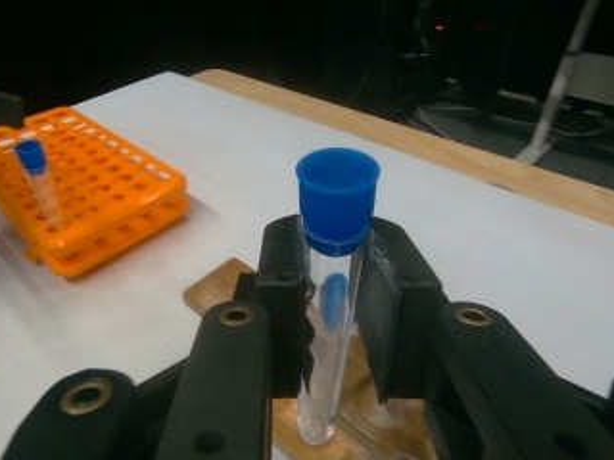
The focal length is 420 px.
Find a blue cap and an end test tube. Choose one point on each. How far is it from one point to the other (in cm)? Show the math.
Blue cap: at (336, 171), depth ≈ 7.5 cm
End test tube: at (27, 148), depth ≈ 26.7 cm
Difference across the image ≈ 18.1 cm
Depth difference = 26.7 − 7.5 = 19.2 cm
Distance = √(difference across the image² + depth difference²) = √(18.1² + 19.2²) = 26.4 cm
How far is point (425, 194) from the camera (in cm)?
40.5
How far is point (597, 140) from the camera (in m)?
1.70
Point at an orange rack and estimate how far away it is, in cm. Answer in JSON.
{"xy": [118, 188], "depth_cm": 34.9}
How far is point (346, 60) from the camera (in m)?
1.60
